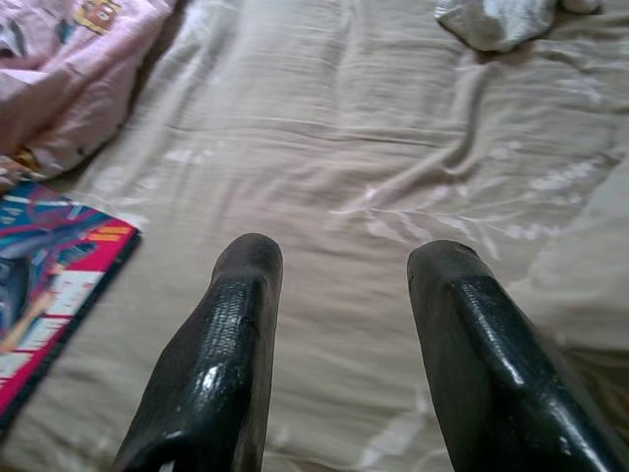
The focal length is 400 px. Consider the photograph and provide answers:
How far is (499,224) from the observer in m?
0.364

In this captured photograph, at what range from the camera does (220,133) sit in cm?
43.6

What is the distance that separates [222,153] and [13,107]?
21.1 cm

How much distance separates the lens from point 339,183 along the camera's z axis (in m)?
0.396

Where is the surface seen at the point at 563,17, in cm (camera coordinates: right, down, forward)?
(29.6, -26.6, 47.4)

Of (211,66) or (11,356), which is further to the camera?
(211,66)

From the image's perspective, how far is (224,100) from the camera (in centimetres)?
45.7

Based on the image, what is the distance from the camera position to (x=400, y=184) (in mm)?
390

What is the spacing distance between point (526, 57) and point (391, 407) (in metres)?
0.415

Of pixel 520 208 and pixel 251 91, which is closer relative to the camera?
pixel 520 208

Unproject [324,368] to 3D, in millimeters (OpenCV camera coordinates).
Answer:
(5, 104, 314)

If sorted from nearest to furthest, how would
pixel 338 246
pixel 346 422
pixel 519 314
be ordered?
pixel 519 314 < pixel 346 422 < pixel 338 246

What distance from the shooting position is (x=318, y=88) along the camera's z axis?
17.97 inches

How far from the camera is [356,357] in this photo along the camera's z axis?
316 millimetres

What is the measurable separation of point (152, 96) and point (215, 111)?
80mm

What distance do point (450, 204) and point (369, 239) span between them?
87 millimetres

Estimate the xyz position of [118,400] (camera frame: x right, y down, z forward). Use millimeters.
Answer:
(-159, 130, 314)

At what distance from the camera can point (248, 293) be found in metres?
0.068

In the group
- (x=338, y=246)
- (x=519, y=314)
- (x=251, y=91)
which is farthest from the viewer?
(x=251, y=91)

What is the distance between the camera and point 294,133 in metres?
0.429

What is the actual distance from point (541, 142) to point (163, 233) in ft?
1.278

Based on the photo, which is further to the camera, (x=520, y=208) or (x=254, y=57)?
(x=254, y=57)

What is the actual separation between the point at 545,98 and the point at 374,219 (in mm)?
242
